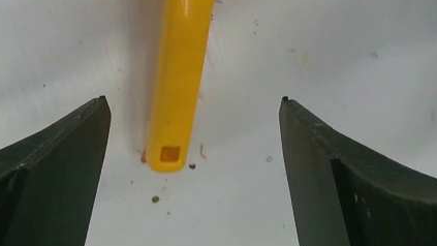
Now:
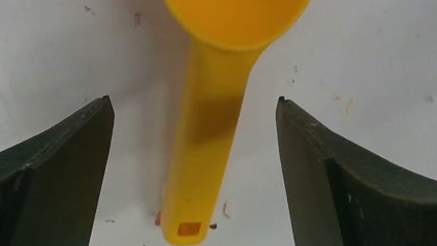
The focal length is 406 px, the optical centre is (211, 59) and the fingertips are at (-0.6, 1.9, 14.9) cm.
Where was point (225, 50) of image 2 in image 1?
out of view
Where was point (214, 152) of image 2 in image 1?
[188, 75]
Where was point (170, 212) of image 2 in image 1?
[153, 136]
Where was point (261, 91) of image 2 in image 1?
[229, 41]
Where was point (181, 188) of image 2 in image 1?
[161, 111]
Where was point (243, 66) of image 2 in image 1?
out of view
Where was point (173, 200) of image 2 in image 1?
[155, 124]
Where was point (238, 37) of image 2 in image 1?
out of view
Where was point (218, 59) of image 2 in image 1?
out of view
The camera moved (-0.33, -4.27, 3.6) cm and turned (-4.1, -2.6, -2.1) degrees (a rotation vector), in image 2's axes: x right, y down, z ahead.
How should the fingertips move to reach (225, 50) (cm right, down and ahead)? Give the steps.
Match in image 1: out of view, so can't triangulate
Depth ≈ 13.4 cm
Right of the camera = (x - centre x) · depth / focal length = (225 - 211) · 13.4 / 406 = 0.5 cm
Down from the camera = (y - centre y) · depth / focal length = (50 - 59) · 13.4 / 406 = -0.3 cm
From the fingertips = (right, down, depth) - fingertips = (0.5, -0.3, 13.4) - (-0.6, 1.9, 14.9) = (1.1, -2.2, -1.5) cm
Between the fingers? no
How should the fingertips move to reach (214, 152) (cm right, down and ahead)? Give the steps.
Match in image 1: (188, 75)
Lens distortion: small
Without the rotation = (188, 75) rotated by (4.1, 2.6, 2.1) degrees = (206, 45)
Parallax in y = 45 - 152 = -107 px
Pixels from centre = 45 - 59 = -14 px
Depth = (focal length · move down - pixels from centre · move ahead) / parallax = (406 · (-4.27) - (-14) · 3.6) / (-107) = (-1733.62 - (-50.4)) / (-107) = -1683.22 / (-107) = 15.7 cm
Right of the camera = (x - centre x) · depth / focal length = (214 - 211) · 15.7 / 406 = 0.1 cm
Down from the camera = (y - centre y) · depth / focal length = (152 - 59) · 15.7 / 406 = 3.6 cm
From the fingertips = (right, down, depth) - fingertips = (0.1, 3.6, 15.7) - (-0.6, 1.9, 14.9) = (0.7, 1.7, 0.8) cm
Between the fingers? maybe
